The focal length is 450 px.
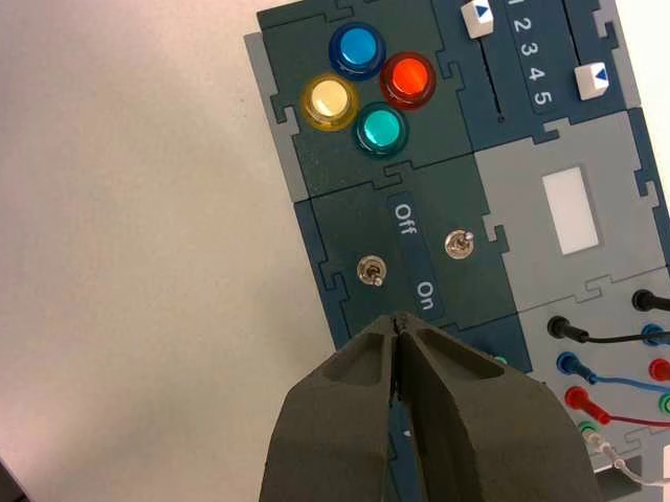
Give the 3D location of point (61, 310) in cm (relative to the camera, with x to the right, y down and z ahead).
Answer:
(-20.1, 4.4, 34.4)

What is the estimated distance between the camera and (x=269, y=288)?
0.342m

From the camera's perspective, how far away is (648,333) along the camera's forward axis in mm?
248

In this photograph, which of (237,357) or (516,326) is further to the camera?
(237,357)

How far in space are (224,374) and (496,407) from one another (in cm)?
29.7

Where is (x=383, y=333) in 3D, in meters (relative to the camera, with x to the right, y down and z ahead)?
(0.013, 0.022, 0.117)

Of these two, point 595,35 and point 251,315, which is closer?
point 595,35

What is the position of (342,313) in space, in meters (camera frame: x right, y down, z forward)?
(0.005, 0.036, 0.256)

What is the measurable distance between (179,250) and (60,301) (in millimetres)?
95

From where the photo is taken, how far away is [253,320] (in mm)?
342

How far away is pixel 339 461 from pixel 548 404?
37mm

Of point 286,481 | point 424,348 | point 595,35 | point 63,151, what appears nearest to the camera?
point 286,481

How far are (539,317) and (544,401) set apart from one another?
19.8 cm

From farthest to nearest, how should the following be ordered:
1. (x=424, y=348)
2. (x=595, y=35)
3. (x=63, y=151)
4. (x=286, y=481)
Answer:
(x=63, y=151) → (x=595, y=35) → (x=424, y=348) → (x=286, y=481)

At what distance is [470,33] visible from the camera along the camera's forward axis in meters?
0.245

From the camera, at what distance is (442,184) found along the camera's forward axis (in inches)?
9.93

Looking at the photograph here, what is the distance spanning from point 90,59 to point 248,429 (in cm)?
30.1

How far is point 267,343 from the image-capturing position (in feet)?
1.124

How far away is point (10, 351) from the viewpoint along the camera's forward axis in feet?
1.132

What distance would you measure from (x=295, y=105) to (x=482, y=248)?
0.134m

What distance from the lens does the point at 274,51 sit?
25.2 cm

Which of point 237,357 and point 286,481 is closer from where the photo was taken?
point 286,481

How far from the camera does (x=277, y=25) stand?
25.2 centimetres
